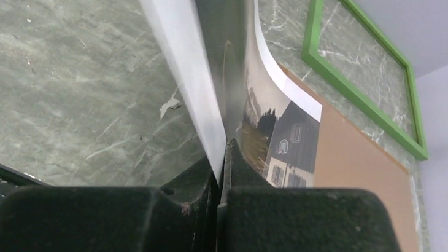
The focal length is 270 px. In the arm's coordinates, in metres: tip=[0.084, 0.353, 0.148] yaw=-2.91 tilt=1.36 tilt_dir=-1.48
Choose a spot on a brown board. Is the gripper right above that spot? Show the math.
Brown board: pixel (355, 165)
Where the gripper would land: (150, 183)
Error right in the picture ≈ 0.360 m
Error up in the picture ≈ 0.069 m
Picture right, in the arm's axes = (cos(yaw), sin(yaw)) = (cos(-2.91), sin(-2.91)) = (-0.973, -0.230)
Picture up, in the arm's axes = (-sin(yaw), cos(yaw)) = (0.230, -0.973)
Move = error right × picture right + error up × picture up = 0.360 × (-0.973, -0.230) + 0.069 × (0.230, -0.973) = (-0.334, -0.150) m
Target = tip + move = (0.084, 0.353) + (-0.334, -0.150) = (-0.250, 0.203) m
Length of the move = √((-0.334)² + (-0.150)²) = 0.366 m
Lined up (within 0.02 m)? 0.366 ≥ 0.02, so no
